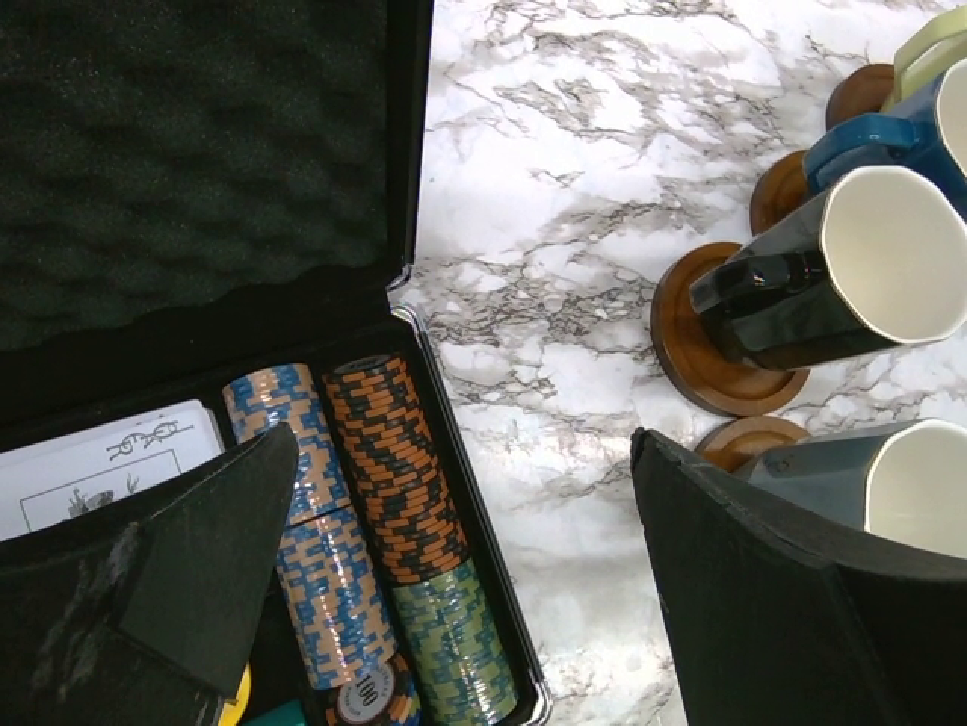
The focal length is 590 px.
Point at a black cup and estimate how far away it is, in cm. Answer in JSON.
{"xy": [861, 273], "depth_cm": 25.7}
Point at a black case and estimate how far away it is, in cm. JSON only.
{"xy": [274, 112], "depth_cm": 18.6}
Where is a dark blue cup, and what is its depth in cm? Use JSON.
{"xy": [922, 136], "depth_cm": 28.3}
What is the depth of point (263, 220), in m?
0.229
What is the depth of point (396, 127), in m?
0.202
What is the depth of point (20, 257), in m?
0.199
